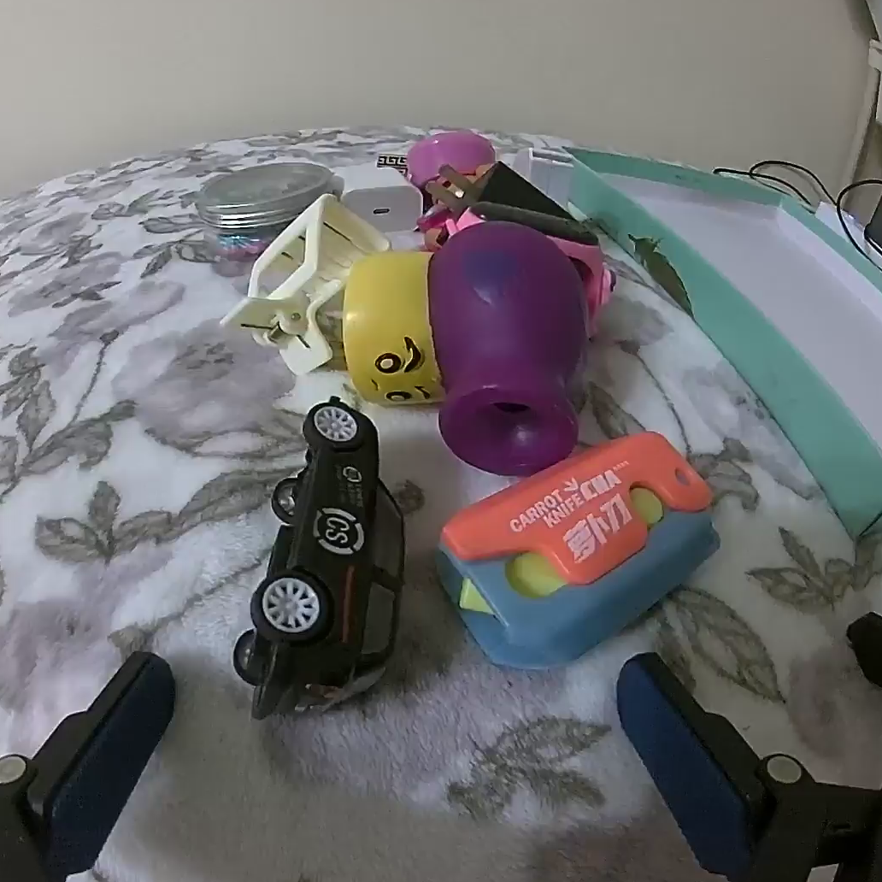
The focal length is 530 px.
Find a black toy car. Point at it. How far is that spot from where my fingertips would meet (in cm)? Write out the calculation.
Where the fingertips would meet: pixel (390, 645), depth ≈ 13.1 cm
Black toy car: pixel (326, 579), depth ≈ 9.2 cm
Ahead = object depth - fingertip depth = 9.2 - 13.1 = -3.9 cm
Right of the fingertips ≈ -1.1 cm
Down from the fingertips ≈ -2.2 cm
Distance = √(ahead² + right² + down²) = √((-3.9)² + (-1.1)² + (-2.2)²) = 4.6 cm
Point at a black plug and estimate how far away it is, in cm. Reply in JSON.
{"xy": [506, 195], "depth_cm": 16.3}
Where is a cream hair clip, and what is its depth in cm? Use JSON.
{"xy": [301, 289], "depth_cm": 14.8}
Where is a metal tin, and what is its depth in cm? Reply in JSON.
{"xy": [267, 195], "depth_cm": 21.1}
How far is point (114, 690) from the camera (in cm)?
8.8
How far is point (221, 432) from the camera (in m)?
0.15
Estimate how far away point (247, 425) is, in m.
0.16
